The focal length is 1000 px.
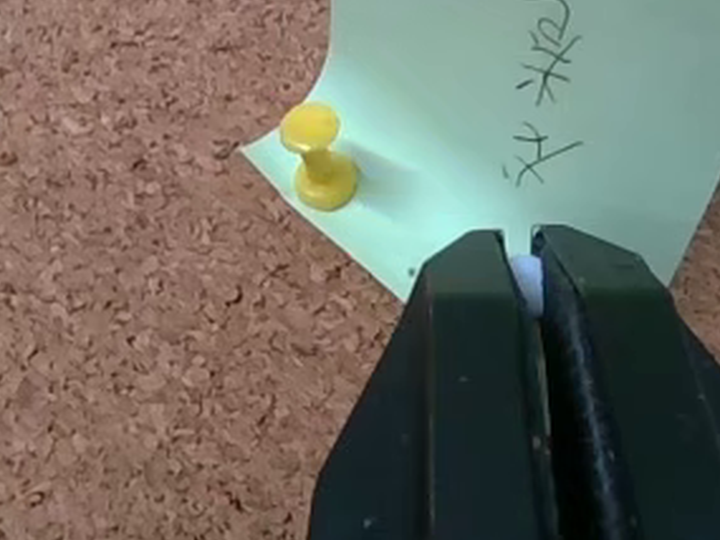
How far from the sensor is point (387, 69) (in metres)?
0.114

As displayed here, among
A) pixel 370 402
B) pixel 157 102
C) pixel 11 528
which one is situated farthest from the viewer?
pixel 157 102

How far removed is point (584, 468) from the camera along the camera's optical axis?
0.237 feet

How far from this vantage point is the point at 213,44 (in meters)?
0.134

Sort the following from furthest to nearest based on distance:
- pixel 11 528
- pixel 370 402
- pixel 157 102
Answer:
pixel 157 102 > pixel 11 528 > pixel 370 402

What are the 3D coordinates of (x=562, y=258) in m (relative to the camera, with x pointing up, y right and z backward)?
(0.001, 0.019, -0.092)

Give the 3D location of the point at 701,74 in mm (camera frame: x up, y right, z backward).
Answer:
(17, 30, -84)

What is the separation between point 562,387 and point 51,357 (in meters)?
0.061

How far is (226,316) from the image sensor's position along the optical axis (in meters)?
0.116

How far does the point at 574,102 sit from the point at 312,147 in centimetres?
3.1

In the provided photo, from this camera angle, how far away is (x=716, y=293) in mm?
111

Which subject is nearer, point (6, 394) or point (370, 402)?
point (370, 402)

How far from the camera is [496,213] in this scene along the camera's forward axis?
0.112m

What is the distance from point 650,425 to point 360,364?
0.157 ft

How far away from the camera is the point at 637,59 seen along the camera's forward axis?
0.290ft

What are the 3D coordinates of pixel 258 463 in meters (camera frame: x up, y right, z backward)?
(-0.020, -0.010, -0.108)

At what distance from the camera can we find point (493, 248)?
0.308 ft

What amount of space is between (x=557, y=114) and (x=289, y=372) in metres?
0.041

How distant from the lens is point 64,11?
14.0 centimetres

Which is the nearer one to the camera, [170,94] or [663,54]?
[663,54]

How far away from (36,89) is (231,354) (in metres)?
0.049

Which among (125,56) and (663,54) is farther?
(125,56)
